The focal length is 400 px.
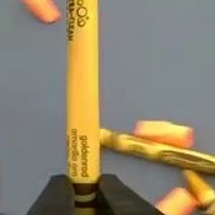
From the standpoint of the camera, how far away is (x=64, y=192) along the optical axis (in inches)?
3.62

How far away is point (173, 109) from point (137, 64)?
0.110 ft

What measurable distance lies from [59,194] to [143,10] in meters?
0.175

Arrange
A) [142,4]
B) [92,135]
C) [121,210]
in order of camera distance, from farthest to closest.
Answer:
[142,4], [92,135], [121,210]

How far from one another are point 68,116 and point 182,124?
0.113 m

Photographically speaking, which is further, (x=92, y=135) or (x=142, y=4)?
(x=142, y=4)

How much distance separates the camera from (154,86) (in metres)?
0.219

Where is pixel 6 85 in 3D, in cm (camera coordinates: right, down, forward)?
(-5.7, -1.2, 21.9)

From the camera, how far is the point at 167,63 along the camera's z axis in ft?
0.742

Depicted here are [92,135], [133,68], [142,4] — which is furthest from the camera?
[142,4]

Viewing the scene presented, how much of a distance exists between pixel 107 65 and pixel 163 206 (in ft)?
0.278

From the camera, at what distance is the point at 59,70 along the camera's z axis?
0.223 metres

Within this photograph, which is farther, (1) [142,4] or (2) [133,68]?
(1) [142,4]

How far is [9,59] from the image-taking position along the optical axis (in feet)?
0.746

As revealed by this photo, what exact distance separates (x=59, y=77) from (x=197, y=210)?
0.098m

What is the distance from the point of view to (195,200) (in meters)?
0.185

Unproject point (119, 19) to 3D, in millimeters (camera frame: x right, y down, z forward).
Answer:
(6, -52, 241)

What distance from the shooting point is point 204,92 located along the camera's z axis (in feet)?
0.712

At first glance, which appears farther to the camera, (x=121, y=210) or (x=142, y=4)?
(x=142, y=4)

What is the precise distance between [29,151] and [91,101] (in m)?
0.104

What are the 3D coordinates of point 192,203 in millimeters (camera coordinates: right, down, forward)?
(37, 42, 181)

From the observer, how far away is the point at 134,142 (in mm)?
195

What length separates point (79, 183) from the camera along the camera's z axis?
0.333 feet
